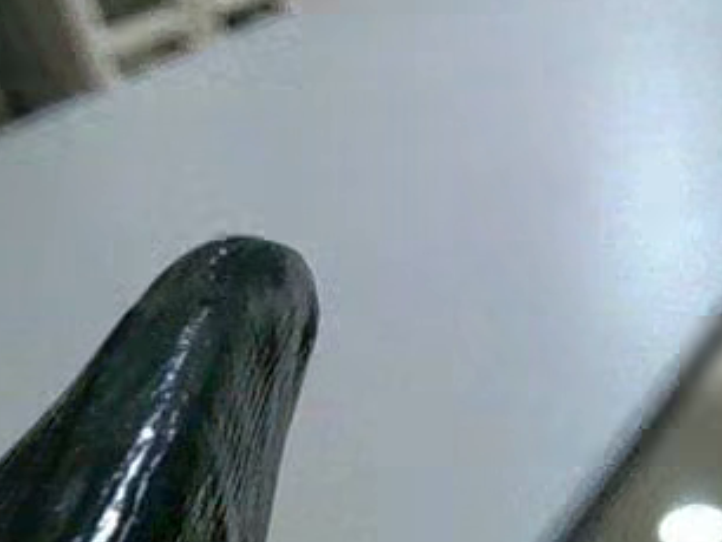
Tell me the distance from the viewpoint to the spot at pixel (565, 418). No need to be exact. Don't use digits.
Fourteen inches.
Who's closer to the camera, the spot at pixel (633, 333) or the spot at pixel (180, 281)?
The spot at pixel (180, 281).
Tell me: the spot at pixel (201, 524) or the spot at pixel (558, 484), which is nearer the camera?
The spot at pixel (201, 524).
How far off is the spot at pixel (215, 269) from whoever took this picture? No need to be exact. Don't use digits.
Four inches.
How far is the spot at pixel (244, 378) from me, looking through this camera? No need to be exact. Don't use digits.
Three inches.
